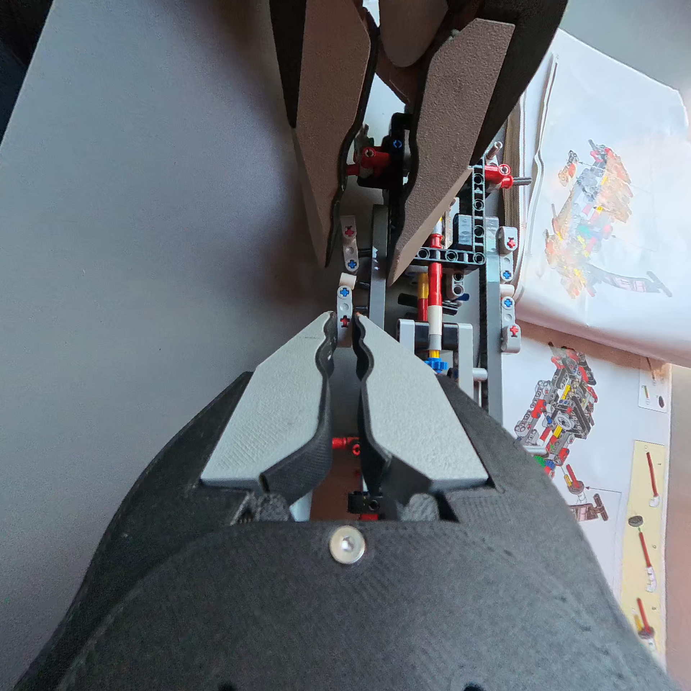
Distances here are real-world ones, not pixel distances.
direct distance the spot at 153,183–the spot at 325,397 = 0.181 metres
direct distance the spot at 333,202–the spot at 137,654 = 0.144 metres
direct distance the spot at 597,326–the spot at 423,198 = 0.177 metres
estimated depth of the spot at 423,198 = 0.127 metres
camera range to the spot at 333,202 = 0.133 metres
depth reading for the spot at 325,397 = 0.088 metres
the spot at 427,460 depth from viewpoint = 0.068 metres
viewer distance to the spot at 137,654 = 0.039 metres
